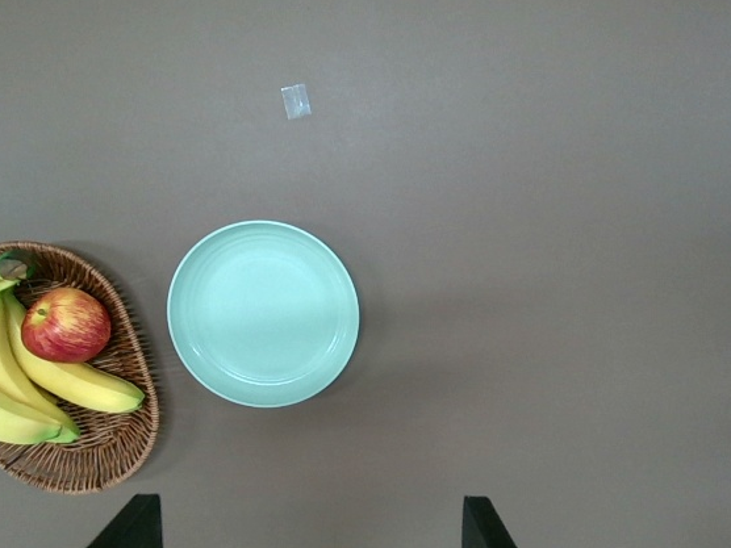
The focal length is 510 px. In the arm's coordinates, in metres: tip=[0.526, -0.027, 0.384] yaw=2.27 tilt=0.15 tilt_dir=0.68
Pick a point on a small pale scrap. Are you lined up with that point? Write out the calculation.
Small pale scrap: at (296, 103)
Going straight down, the gripper lands at: (336, 286)
Gap right in the picture: about -0.036 m
Gap up in the picture: about 0.184 m
Picture right, in the arm's axes = (cos(yaw), sin(yaw)) = (cos(2.27), sin(2.27)) = (-0.644, 0.765)
Picture up, in the arm's axes = (-sin(yaw), cos(yaw)) = (-0.765, -0.644)
Move = gap right * picture right + gap up * picture up = -0.036 * (-0.644, 0.765) + 0.184 * (-0.765, -0.644) = (-0.118, -0.146) m
Goal = tip + move = (0.526, -0.027) + (-0.118, -0.146) = (0.408, -0.173) m
Distance to move = sqrt((-0.118)^2 + (-0.146)^2) = 0.188 m
Lined up (within 0.02 m)? 0.188 >= 0.02, so no
